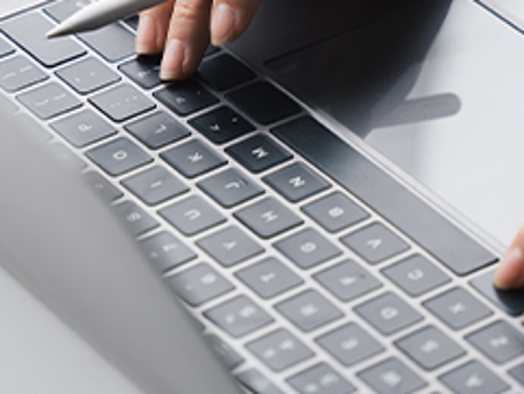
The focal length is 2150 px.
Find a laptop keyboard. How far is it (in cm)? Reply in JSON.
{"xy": [316, 275], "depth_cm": 66.2}
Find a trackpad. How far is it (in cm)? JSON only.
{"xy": [444, 103], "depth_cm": 73.4}
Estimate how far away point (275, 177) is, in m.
0.700
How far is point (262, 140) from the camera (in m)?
0.716
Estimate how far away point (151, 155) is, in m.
0.708
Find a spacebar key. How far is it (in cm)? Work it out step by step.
Pixel: (385, 194)
Edges: (285, 122), (488, 264)
Apparent span = √((488 - 285)² + (264 - 122)²) = 248 px
Physical span ≈ 7.9 cm
Distance = focal length · physical span / apparent span = 2150 · 7.9 / 248 = 68.5 cm
